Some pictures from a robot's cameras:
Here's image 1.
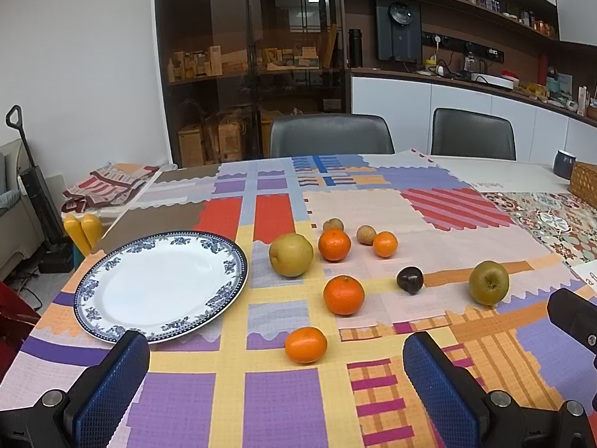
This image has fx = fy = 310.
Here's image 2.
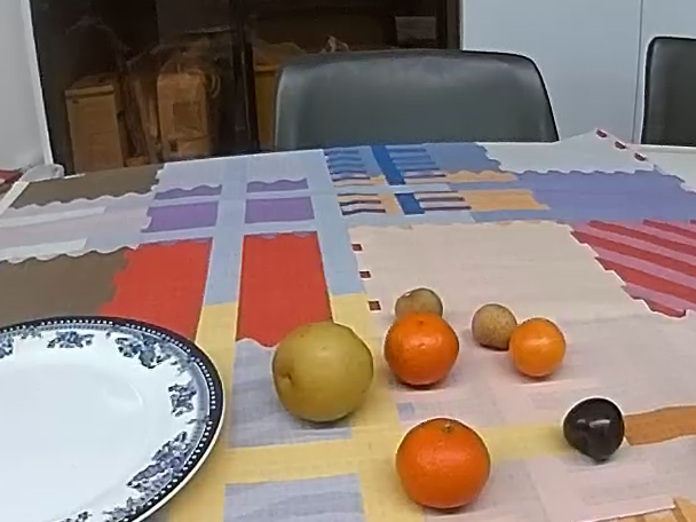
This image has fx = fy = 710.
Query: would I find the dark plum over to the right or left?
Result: Right
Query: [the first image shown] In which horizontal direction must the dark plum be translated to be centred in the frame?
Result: Left
